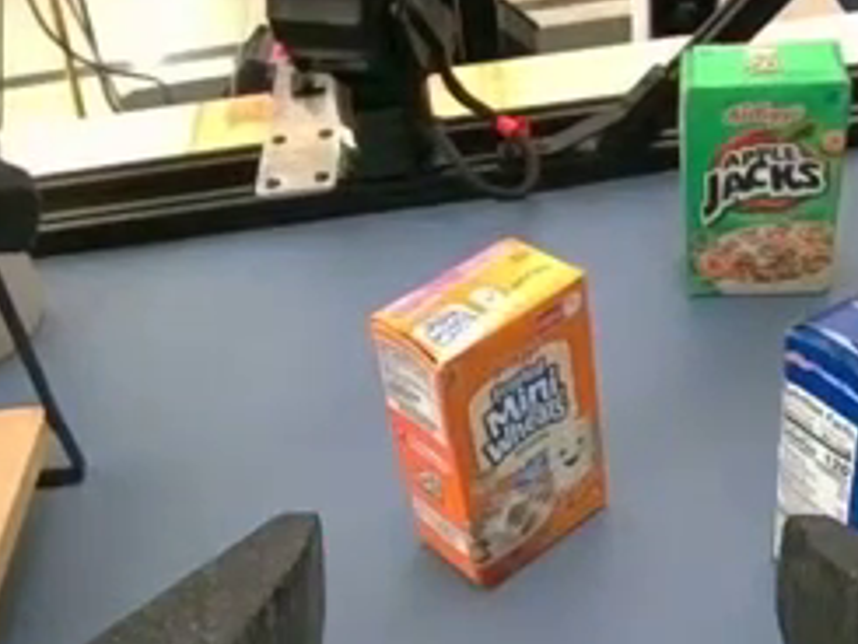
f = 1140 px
Which way across the photo must the orange cereal box at (485, 341) be dragged so that it reaches the green cereal box at (765, 92)? Answer right or left.
Answer:
right
To put the green cereal box at (765, 92) at the orange cereal box at (485, 341), which way in the frame must it move? Answer with up or down.
Answer:
down
I'm curious, is the orange cereal box at (485, 341) narrower than 4 centimeters? Reply YES or NO.
Answer:
NO
